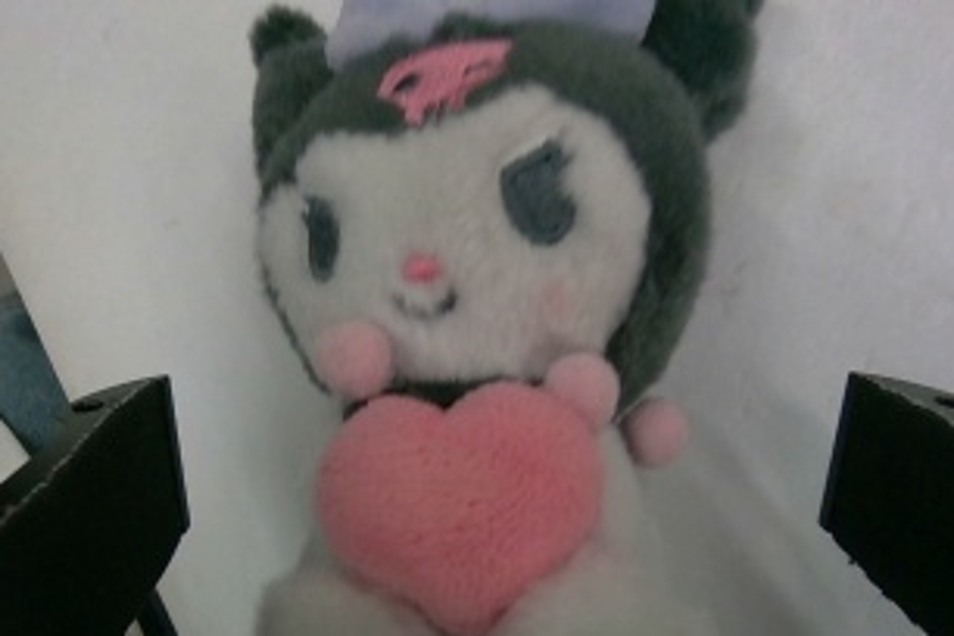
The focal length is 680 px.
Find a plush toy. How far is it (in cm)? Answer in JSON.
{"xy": [487, 132], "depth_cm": 7.9}
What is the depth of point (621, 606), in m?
0.070
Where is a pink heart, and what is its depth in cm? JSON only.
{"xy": [459, 487], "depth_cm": 7.0}
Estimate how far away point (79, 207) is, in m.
0.180
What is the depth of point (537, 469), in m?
0.071
